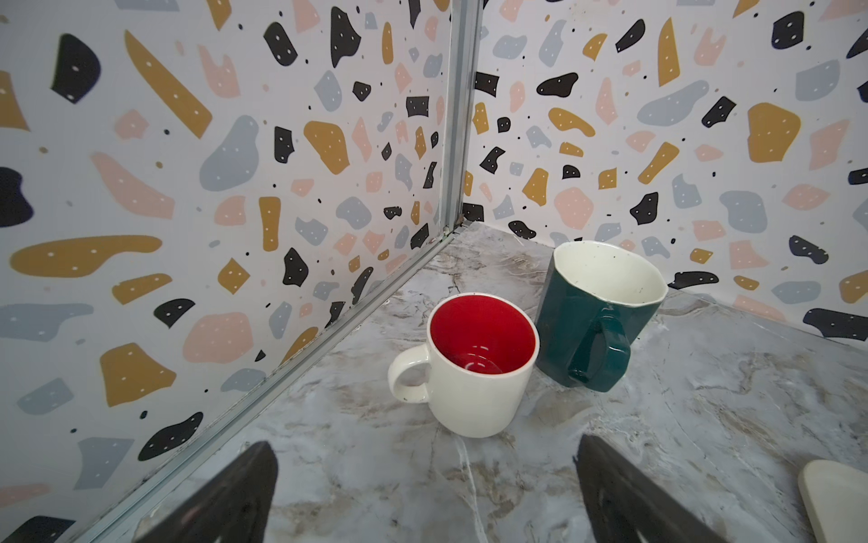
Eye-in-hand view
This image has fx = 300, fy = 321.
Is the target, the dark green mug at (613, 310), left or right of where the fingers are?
Right.
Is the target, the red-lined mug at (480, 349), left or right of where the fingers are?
Right.
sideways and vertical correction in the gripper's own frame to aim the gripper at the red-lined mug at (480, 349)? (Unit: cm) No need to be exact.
5 cm right, 9 cm down.
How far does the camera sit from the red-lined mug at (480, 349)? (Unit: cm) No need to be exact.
29 cm.
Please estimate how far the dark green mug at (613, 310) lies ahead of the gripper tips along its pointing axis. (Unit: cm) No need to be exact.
12 cm.
